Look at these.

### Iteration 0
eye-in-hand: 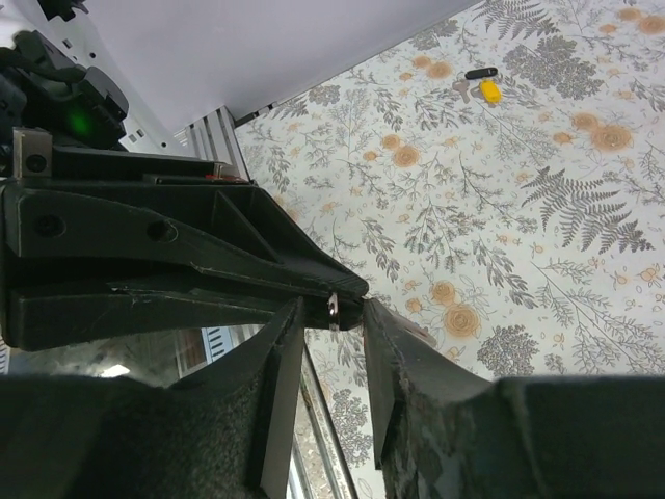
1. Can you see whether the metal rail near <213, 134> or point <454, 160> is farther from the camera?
I think the metal rail near <213, 134>.
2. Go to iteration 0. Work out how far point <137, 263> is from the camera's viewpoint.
The camera is 14.7 cm from point <137, 263>.

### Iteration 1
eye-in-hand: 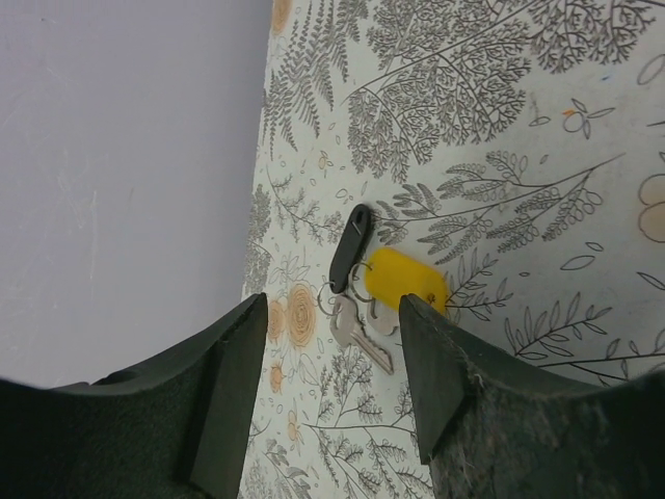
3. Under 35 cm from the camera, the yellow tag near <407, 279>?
Yes.
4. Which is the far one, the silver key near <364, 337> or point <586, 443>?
That's the silver key near <364, 337>.
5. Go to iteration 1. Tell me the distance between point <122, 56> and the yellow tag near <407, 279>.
About 33.0 cm, straight-line.

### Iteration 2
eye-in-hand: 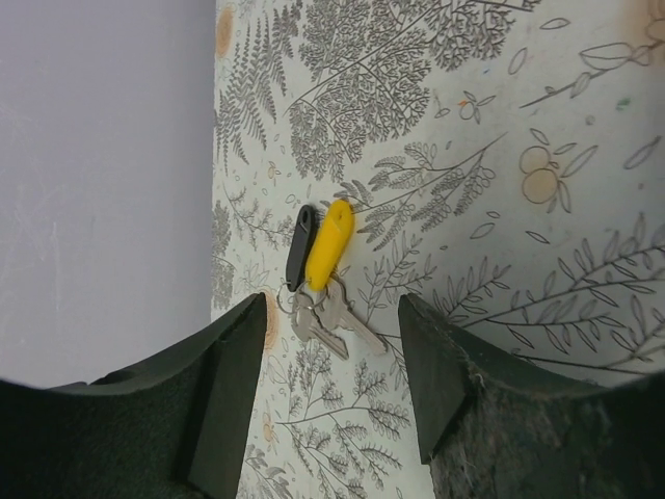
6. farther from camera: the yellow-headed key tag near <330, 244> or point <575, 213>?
The yellow-headed key tag near <330, 244> is more distant.
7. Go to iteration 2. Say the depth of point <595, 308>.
It's 9.9 cm away.
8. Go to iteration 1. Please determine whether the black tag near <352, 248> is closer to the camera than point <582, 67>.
No.
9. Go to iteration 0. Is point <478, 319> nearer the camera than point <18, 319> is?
No.
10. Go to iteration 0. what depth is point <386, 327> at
It's 12.9 cm away.
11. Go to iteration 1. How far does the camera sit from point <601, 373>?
Approximately 10.3 cm.
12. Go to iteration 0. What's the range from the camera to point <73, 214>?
Roughly 12.7 cm from the viewpoint.
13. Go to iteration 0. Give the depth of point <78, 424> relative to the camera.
3.8 cm or so.
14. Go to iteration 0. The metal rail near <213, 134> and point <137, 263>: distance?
67.1 cm
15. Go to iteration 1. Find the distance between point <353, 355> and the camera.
19.8 cm from the camera.
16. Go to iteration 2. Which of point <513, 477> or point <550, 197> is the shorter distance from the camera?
Point <513, 477> is in front.
